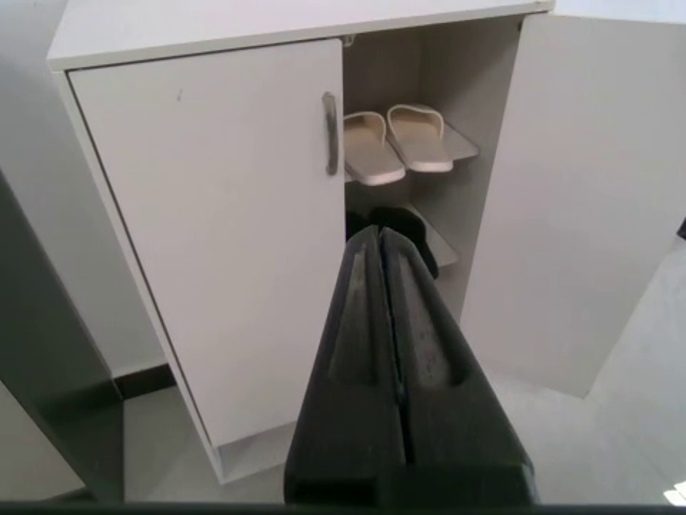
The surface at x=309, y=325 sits 60.4 centimetres from the camera.
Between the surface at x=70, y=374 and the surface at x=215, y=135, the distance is 47.5 centimetres.
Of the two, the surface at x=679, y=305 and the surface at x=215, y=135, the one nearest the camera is the surface at x=215, y=135.
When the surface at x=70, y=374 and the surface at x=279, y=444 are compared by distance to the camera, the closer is the surface at x=70, y=374.
